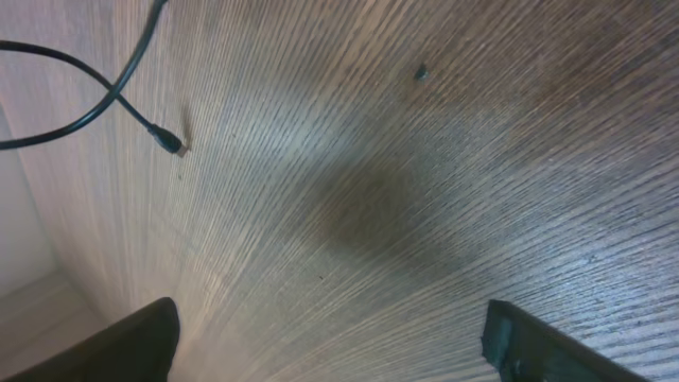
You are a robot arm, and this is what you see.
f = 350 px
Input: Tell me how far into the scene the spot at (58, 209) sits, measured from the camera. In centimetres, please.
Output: Close to 51.2 centimetres.
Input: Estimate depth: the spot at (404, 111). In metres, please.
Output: The spot at (404, 111) sits about 0.127 metres away.
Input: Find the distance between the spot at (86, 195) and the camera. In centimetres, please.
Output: That's 40.1 centimetres.
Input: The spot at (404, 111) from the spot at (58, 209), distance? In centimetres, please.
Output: ~58.9 centimetres
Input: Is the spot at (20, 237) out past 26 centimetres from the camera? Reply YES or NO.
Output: YES
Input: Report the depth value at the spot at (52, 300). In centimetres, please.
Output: 76.4 centimetres or so.
